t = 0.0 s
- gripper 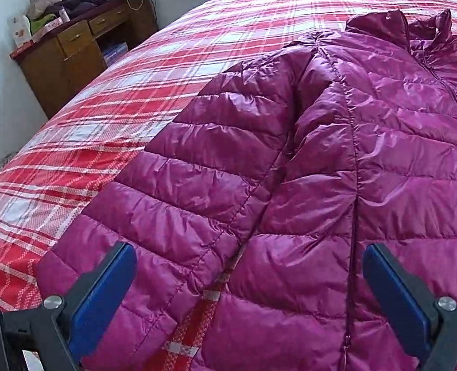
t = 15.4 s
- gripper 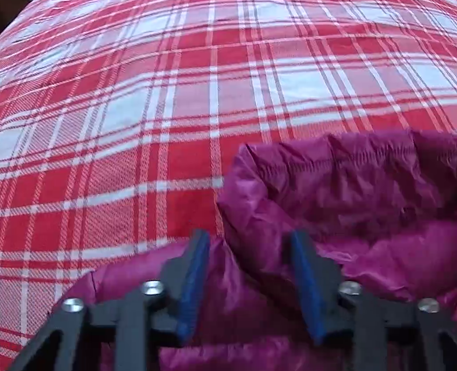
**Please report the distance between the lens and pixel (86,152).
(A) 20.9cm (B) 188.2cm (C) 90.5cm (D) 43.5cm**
A

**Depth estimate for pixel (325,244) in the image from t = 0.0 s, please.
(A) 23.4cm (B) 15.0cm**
B

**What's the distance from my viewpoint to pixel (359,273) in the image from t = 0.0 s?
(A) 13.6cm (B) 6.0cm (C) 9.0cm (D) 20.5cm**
A

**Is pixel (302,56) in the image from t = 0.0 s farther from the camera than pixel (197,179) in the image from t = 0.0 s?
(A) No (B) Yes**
B

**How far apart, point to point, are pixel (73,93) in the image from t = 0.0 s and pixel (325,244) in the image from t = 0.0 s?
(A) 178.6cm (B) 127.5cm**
A

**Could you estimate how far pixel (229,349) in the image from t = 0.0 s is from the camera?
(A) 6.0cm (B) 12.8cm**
B

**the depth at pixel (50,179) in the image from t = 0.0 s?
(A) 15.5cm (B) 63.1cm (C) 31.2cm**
C

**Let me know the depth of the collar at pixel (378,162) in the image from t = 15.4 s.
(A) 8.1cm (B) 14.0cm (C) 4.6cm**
B

